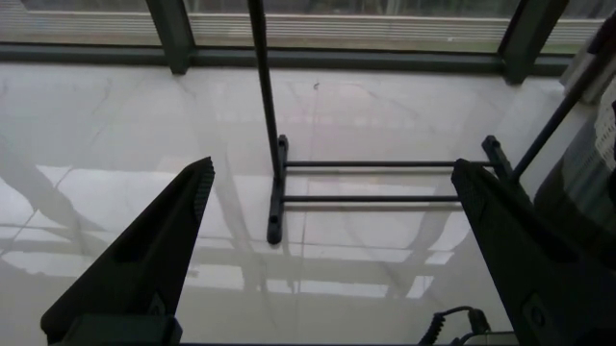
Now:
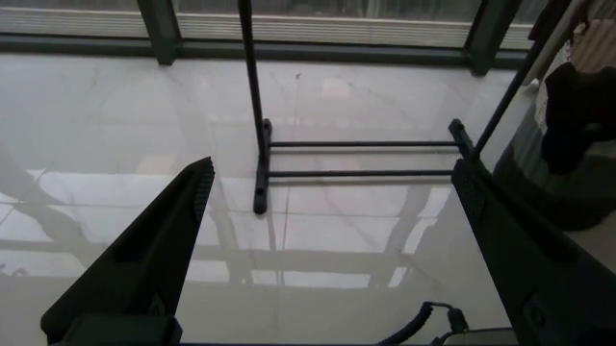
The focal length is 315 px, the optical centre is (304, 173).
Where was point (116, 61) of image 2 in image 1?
[129, 70]
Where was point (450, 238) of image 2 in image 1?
[487, 278]
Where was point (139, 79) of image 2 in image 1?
[151, 89]
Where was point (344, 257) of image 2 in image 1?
[365, 297]
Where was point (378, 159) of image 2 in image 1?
[404, 181]
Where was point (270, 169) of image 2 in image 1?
[286, 193]
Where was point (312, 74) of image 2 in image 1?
[331, 83]
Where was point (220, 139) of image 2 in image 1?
[233, 157]
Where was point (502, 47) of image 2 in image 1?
[544, 52]
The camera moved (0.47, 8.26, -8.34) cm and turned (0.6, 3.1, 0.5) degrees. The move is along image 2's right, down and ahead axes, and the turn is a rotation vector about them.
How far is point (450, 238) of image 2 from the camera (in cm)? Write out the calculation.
Same point in image 1: (487, 278)
Lens distortion: small
With the camera's turn undone = (487, 278) rotated by (-0.6, -3.1, -0.5) degrees = (466, 277)
Parallax in y = 277 - 238 = 39 px
Pixels from centre = 277 - 173 = 104 px
Depth = (focal length * move down - pixels from centre * move ahead) / parallax = (315 * 8.26 - 104 * (-8.34)) / 39 = (2601.9 - (-867.36)) / 39 = 3469.26 / 39 = 89.0 cm
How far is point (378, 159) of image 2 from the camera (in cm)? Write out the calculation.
Same point in image 1: (404, 181)
Lens distortion: small
With the camera's turn undone = (404, 181) rotated by (-0.6, -3.1, -0.5) degrees = (386, 183)
Parallax in y = 183 - 159 = 24 px
Pixels from centre = 183 - 173 = 10 px
Depth = (focal length * move down - pixels from centre * move ahead) / parallax = (315 * 8.26 - 10 * (-8.34)) / 24 = (2601.9 - (-83.4)) / 24 = 2685.3 / 24 = 111.9 cm
